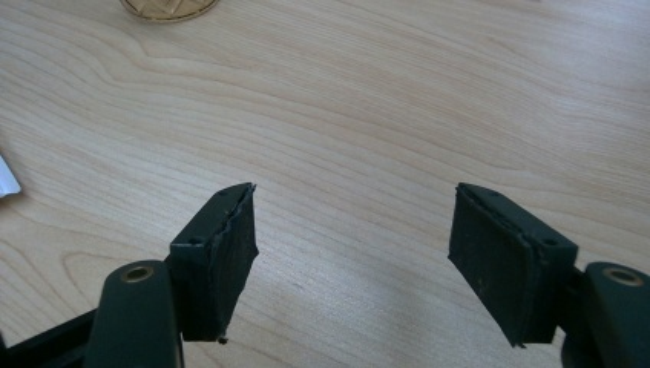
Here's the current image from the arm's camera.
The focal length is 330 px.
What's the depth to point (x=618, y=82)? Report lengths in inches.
Somewhere near 7.6 in.
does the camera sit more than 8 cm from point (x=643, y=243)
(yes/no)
Yes
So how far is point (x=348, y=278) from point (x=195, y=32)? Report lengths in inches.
Roughly 7.2 in.
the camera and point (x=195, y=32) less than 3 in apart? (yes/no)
No
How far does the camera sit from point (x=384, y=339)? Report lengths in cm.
12.5 cm or so.
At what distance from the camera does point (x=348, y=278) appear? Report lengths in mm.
Roughly 136 mm from the viewpoint.
